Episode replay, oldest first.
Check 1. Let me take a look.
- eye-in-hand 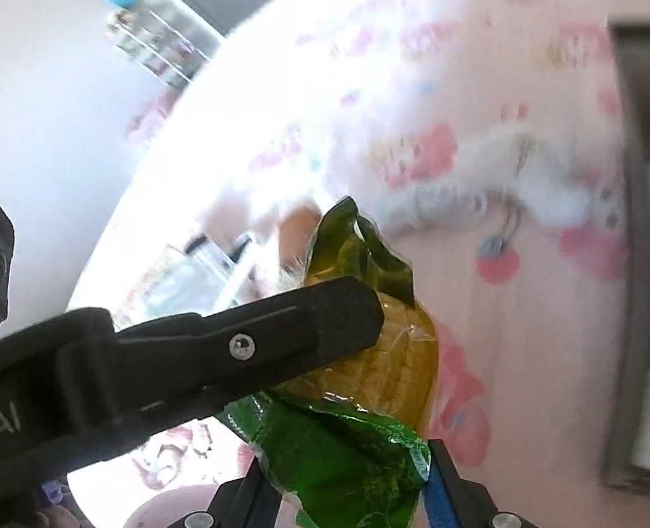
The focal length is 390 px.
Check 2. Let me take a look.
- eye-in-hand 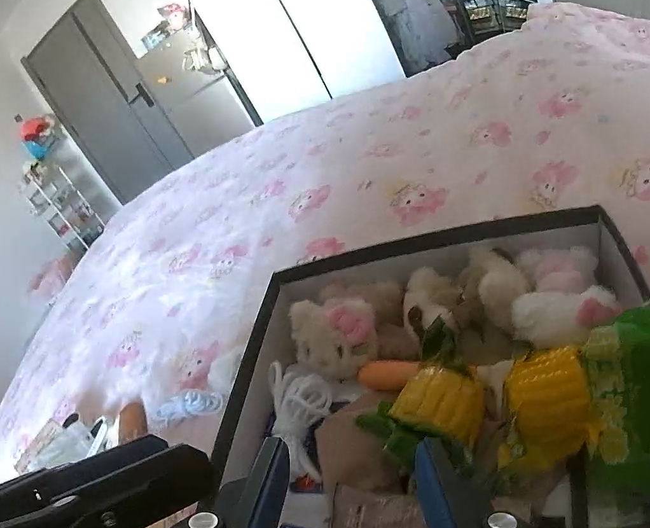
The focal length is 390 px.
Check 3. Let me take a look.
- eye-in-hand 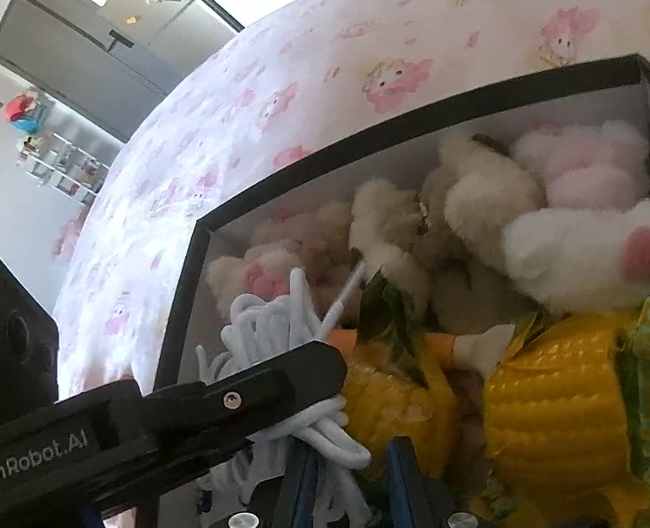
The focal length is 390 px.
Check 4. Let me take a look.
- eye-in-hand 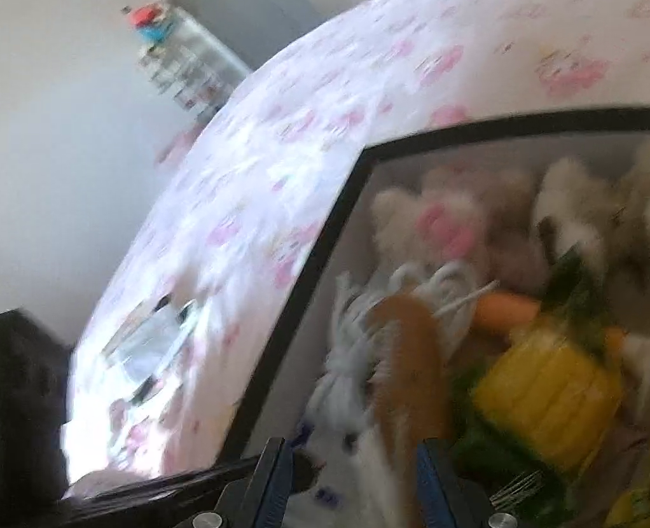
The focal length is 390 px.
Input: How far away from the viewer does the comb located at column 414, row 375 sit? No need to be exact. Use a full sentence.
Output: From the viewpoint of this photo, the comb located at column 414, row 375 is 15 centimeters away.
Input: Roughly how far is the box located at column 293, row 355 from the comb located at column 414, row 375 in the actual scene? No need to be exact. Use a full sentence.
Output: As the crow flies, the box located at column 293, row 355 to the comb located at column 414, row 375 is 9 centimeters.
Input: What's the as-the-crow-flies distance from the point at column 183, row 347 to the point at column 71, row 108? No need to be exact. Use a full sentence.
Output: The distance of the point at column 183, row 347 from the point at column 71, row 108 is about 228 centimeters.
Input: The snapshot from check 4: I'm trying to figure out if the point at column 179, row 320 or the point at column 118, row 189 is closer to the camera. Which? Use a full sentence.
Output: Looking at the point at column 179, row 320 and the point at column 118, row 189, the camera sits closer to the point at column 179, row 320.
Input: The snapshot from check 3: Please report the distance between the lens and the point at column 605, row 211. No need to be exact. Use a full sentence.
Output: From where the picture was taken, the point at column 605, row 211 is about 11 centimeters away.
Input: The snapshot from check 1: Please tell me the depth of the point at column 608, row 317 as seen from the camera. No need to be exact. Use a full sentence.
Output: Judging by eye, the point at column 608, row 317 is 16 centimeters from the camera.
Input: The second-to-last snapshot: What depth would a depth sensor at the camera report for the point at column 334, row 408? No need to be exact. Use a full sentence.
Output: Looking through the camera, the point at column 334, row 408 is about 11 centimeters away.
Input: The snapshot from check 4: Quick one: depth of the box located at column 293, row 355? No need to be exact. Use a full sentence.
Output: From the lens, the box located at column 293, row 355 is about 22 centimeters away.
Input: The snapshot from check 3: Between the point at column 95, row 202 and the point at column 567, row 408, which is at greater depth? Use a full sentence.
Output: Out of the point at column 95, row 202 and the point at column 567, row 408, the one further from the camera is the point at column 95, row 202.
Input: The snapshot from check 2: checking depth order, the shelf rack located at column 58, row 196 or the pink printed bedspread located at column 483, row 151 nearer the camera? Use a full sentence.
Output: When the shelf rack located at column 58, row 196 and the pink printed bedspread located at column 483, row 151 are compared by distance to the camera, the closer is the pink printed bedspread.
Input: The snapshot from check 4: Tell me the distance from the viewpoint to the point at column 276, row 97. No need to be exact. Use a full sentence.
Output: The range from the camera to the point at column 276, row 97 is 92 centimeters.
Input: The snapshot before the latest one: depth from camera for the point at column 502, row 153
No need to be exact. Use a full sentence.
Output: Measured from the camera, the point at column 502, row 153 is 16 centimeters away.
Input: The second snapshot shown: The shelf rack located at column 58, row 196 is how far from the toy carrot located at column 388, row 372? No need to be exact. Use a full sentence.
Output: The distance from the toy carrot located at column 388, row 372 to the shelf rack located at column 58, row 196 is 279 centimeters.
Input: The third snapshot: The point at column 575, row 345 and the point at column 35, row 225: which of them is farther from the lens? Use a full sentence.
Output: Of the point at column 575, row 345 and the point at column 35, row 225, the one sitting further away is the point at column 35, row 225.
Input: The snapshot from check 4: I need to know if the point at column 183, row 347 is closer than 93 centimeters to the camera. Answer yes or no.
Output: Yes
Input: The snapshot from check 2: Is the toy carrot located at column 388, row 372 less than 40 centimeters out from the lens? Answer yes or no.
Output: Yes
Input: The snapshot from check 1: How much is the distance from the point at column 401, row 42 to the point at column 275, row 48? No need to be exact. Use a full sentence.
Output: The straight-line distance between the point at column 401, row 42 and the point at column 275, row 48 is 39 centimeters.
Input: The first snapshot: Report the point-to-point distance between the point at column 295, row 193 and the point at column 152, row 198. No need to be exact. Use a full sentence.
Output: Measured in 3D, the distance from the point at column 295, row 193 to the point at column 152, row 198 is 41 centimeters.
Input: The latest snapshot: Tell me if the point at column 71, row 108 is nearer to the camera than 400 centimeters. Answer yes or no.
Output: Yes
